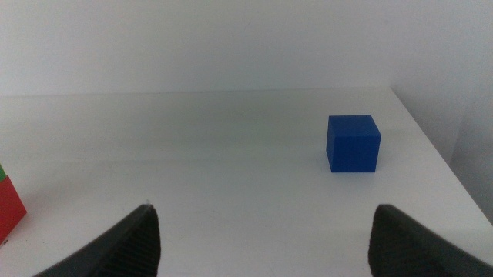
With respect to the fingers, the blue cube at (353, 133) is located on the right.
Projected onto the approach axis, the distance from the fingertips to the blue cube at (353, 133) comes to 27 centimetres.
